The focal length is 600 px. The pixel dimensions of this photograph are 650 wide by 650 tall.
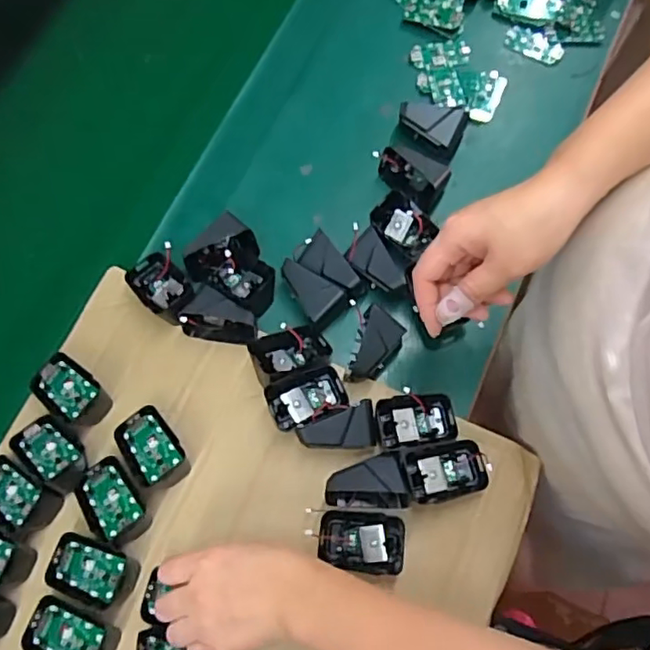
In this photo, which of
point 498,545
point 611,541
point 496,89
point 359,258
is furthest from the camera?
point 496,89

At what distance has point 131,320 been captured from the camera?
1.880ft

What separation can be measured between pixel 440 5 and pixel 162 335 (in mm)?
479

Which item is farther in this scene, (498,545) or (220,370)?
(220,370)

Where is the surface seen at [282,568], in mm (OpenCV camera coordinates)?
(-29, 163, 402)

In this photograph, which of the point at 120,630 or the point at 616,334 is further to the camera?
the point at 120,630

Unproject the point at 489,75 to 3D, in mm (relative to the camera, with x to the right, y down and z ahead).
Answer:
(180, -273, 657)

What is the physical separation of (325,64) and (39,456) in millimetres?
491

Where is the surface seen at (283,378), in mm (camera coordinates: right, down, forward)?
(-35, 46, 510)

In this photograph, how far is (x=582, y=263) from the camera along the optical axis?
1.218ft

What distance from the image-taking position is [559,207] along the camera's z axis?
14.20 inches

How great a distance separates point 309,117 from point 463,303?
0.329 m

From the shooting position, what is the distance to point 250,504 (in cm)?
51.8

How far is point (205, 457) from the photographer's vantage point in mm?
527

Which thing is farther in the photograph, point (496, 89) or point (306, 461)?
point (496, 89)

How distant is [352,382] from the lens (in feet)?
1.780

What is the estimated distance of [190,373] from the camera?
21.93 inches

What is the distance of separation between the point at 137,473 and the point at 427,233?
33.9 cm

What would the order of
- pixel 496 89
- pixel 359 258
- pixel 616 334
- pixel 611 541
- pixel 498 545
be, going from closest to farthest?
pixel 616 334, pixel 611 541, pixel 498 545, pixel 359 258, pixel 496 89

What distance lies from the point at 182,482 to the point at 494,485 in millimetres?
268

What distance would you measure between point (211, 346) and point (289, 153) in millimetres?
217

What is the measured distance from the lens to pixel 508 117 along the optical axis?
644 mm

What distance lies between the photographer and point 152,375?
0.554 metres
